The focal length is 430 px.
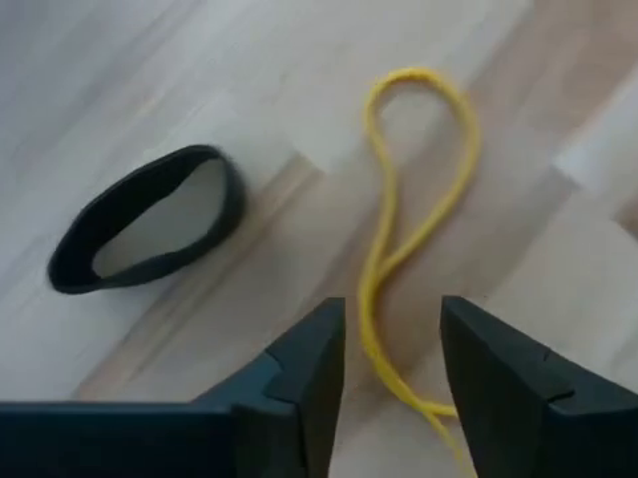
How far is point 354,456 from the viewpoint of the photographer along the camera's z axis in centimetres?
11.9

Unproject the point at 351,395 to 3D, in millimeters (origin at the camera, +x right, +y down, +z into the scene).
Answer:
(9, 44, 120)

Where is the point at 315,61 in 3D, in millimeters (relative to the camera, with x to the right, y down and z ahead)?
(-1, -52, 127)

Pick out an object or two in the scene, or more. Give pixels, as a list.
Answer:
- black band [144,218]
- yellow rubber band [388,252]

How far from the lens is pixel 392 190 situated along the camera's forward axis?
0.121 metres

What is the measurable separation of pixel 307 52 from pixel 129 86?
54 mm

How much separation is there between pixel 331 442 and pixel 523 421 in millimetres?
39

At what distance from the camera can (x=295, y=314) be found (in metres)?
0.123

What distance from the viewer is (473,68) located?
0.398 ft

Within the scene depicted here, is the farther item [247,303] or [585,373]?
[247,303]

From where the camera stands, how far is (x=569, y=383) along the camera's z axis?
0.197 feet

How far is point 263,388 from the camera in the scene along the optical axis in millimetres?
62

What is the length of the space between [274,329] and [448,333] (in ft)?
0.164

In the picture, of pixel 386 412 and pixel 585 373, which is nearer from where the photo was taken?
pixel 585 373

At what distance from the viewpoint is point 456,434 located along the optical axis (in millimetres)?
116

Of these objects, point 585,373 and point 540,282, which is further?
point 540,282

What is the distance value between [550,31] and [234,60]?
9.3 cm

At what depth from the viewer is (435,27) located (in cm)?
12.3
